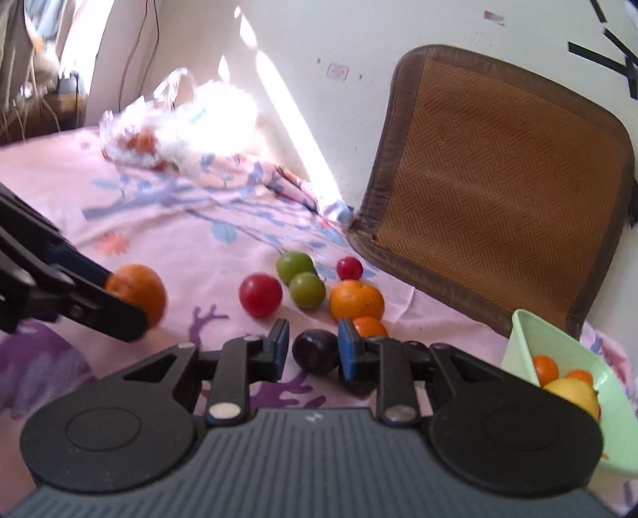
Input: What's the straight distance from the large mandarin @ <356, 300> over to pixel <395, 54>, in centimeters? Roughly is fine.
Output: I get 36 centimeters.
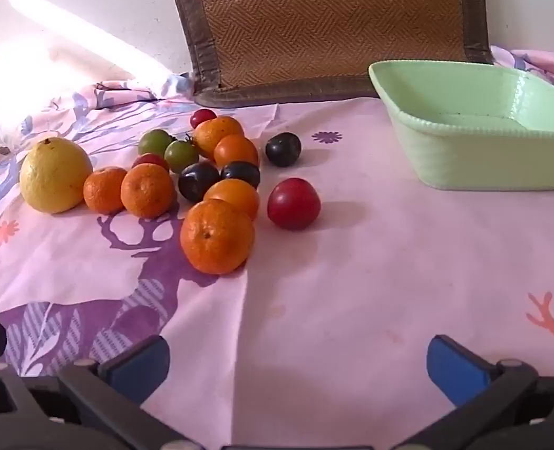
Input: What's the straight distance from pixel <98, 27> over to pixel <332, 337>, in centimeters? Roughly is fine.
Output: I get 53 centimeters.
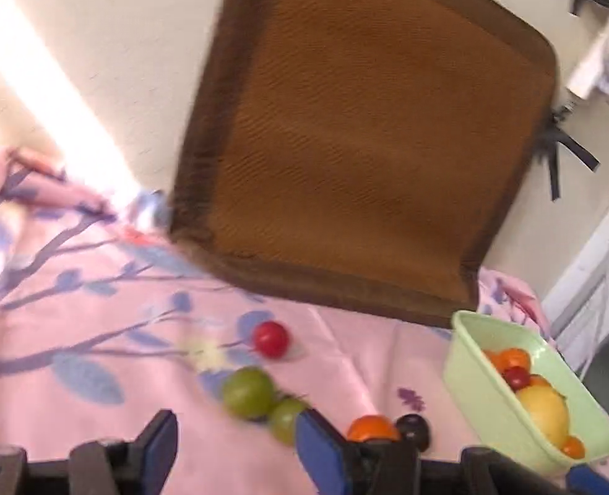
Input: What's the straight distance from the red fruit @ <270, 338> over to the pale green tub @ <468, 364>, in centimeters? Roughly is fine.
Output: I get 17 centimeters.
